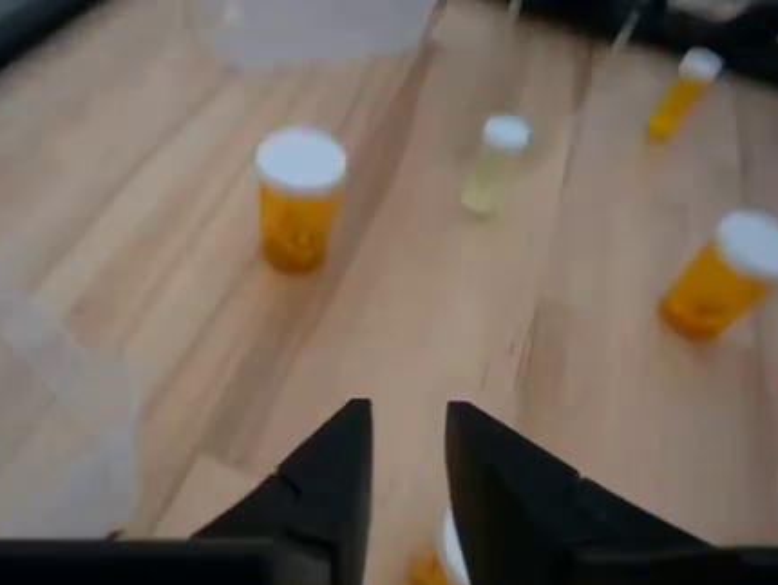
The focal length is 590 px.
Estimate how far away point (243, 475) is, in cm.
25.8
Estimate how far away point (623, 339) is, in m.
0.34
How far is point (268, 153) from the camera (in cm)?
28.8
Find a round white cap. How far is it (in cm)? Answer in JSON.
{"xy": [507, 129], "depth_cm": 33.8}
